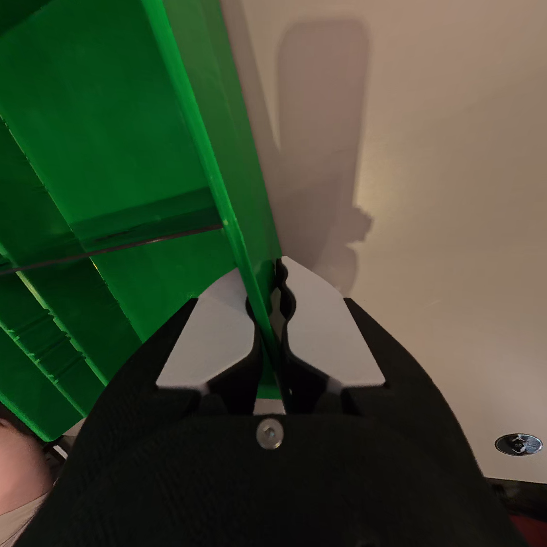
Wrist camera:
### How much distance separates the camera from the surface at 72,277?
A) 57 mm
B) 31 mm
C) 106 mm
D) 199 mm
D

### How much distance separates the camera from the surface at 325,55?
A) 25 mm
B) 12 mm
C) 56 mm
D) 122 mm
D

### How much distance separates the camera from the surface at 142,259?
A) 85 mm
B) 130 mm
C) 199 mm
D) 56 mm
C

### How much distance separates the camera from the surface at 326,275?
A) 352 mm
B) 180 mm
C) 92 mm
B

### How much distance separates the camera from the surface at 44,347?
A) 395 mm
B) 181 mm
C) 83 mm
B

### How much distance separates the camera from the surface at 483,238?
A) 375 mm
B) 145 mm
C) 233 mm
B

